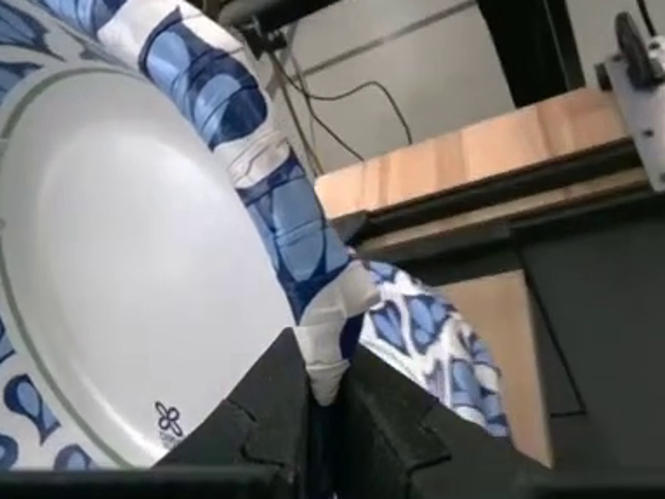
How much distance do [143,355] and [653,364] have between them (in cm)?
34.1

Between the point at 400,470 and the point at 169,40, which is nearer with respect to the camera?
the point at 400,470

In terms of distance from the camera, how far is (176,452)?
60 mm

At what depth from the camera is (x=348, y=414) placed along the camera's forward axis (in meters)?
0.082

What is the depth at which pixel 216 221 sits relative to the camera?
141 mm

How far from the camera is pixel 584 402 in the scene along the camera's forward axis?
0.386 m

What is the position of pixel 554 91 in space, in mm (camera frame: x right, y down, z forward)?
(308, -222, 833)

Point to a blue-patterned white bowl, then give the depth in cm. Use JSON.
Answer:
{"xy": [79, 266], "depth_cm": 16.8}

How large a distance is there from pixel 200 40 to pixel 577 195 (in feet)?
1.504

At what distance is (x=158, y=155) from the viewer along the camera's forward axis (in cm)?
14.5

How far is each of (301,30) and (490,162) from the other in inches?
107.67

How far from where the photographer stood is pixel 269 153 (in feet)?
0.268

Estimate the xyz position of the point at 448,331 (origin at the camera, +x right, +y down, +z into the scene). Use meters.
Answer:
(0.039, 0.028, 0.199)

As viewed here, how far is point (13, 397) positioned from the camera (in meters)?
0.167

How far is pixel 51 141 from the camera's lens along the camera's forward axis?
15.7 centimetres

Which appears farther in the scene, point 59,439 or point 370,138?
point 370,138

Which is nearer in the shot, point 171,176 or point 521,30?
point 171,176

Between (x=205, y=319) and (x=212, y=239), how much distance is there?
0.075 ft
